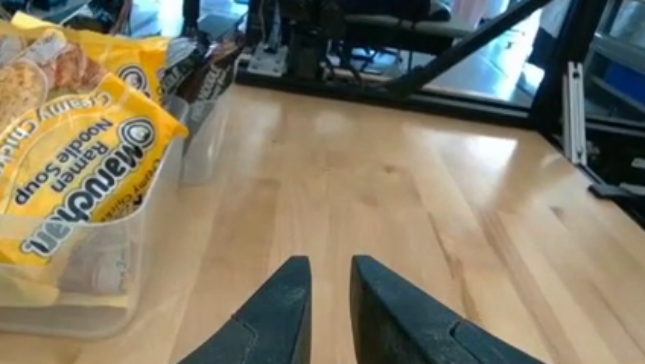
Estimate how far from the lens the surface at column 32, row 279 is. 25.0 centimetres
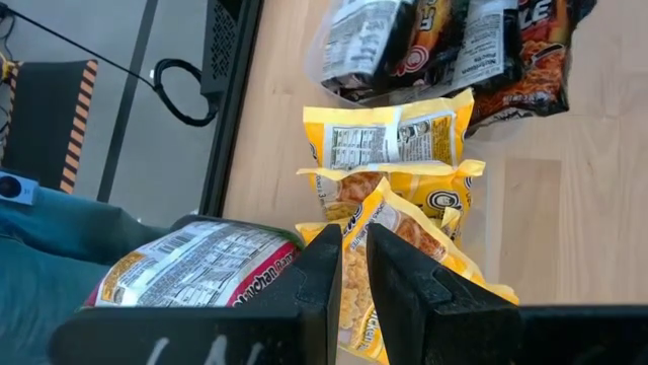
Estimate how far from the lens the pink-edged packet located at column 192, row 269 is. 21.9 centimetres
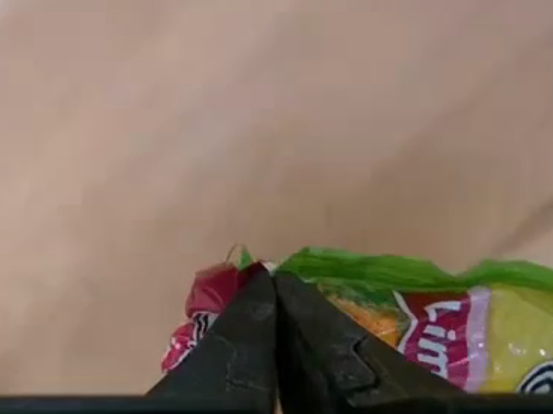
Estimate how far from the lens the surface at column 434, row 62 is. 17.4 centimetres
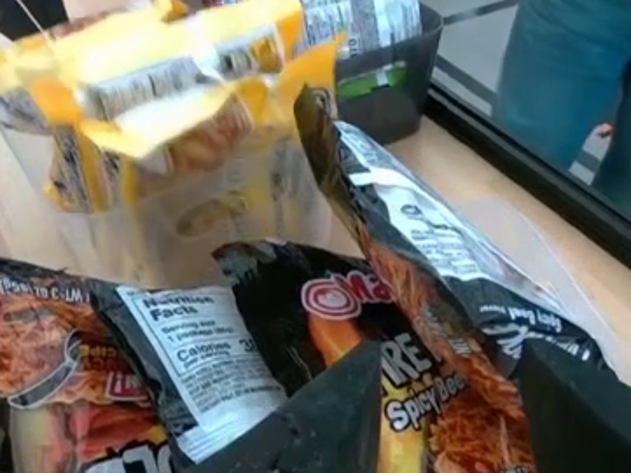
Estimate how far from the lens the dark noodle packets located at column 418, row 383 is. 19.1 centimetres
